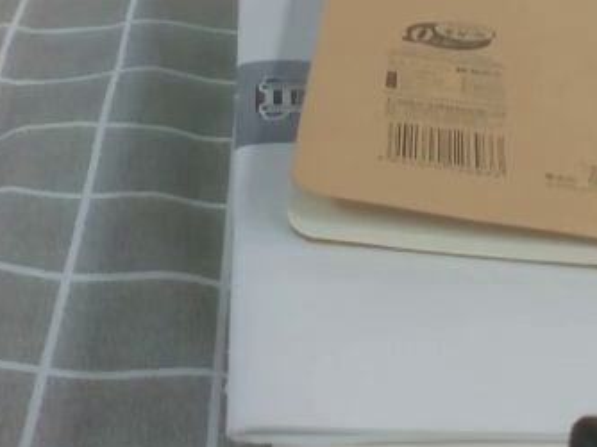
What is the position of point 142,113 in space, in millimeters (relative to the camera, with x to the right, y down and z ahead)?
(-58, -41, 402)

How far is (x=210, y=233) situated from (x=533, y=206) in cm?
12.3

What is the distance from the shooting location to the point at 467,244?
254 millimetres

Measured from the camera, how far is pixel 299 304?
0.245 m

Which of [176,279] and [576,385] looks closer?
[576,385]

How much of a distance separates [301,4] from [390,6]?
0.039 metres

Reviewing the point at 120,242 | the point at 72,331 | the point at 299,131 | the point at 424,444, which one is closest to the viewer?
the point at 424,444

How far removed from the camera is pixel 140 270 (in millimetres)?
333

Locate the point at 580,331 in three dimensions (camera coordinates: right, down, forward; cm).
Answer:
(6.1, 2.4, 24.0)

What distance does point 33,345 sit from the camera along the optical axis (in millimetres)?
309

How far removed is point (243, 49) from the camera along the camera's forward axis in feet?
1.094

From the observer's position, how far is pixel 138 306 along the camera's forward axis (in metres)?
0.321

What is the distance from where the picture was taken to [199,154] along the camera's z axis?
0.381 m

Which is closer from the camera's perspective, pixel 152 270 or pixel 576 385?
pixel 576 385

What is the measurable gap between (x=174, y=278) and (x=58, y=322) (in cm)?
3.8

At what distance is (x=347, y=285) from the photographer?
250mm

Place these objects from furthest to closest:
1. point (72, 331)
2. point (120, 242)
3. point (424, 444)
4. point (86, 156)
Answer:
1. point (86, 156)
2. point (120, 242)
3. point (72, 331)
4. point (424, 444)

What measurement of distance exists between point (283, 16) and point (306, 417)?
0.165 metres

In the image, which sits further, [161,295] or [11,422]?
[161,295]

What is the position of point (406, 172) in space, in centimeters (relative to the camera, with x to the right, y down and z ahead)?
(2.6, -1.2, 26.3)

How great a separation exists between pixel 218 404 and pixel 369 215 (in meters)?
0.072

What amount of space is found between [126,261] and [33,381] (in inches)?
2.13

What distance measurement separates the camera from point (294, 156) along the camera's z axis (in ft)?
0.870
